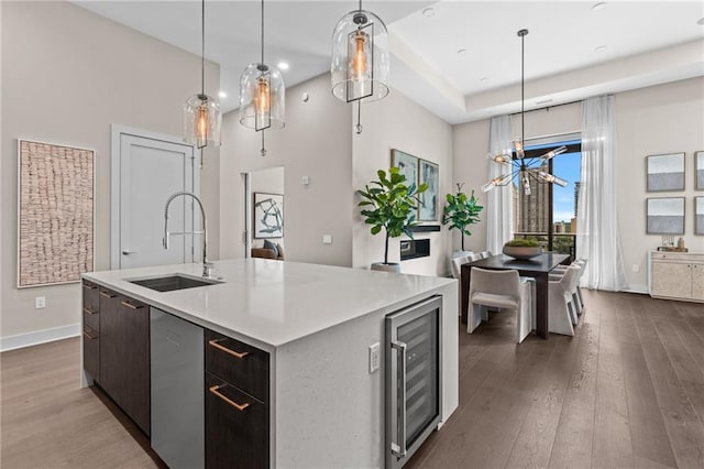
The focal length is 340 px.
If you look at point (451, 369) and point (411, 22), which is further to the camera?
point (411, 22)

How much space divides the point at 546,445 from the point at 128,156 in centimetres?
475

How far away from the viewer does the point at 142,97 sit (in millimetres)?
4113

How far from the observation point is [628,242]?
19.0 ft

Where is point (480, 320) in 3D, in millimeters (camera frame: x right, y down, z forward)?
(1478, 996, 3906)

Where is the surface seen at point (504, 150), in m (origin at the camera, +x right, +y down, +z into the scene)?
(3.13, -1.73, 6.96)

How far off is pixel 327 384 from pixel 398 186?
3790 millimetres

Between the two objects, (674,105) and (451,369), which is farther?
(674,105)

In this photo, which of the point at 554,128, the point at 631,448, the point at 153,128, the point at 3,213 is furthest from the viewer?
the point at 554,128

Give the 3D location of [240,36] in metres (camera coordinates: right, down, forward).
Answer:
(-1.38, -2.44, 4.18)

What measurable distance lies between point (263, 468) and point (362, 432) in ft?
1.44

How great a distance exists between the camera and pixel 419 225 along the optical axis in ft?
20.1

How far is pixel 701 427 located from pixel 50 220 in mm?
5379

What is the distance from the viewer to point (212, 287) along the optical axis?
5.99 ft

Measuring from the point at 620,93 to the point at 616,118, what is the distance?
43cm

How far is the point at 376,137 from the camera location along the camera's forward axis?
204 inches

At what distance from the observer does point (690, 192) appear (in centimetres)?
527

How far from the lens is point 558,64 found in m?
5.40

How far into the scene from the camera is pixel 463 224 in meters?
6.80

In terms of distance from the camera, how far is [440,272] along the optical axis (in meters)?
7.14

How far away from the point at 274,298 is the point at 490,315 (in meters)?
3.51

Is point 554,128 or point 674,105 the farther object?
point 554,128

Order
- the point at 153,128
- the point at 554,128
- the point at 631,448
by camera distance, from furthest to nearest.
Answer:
the point at 554,128 > the point at 153,128 > the point at 631,448
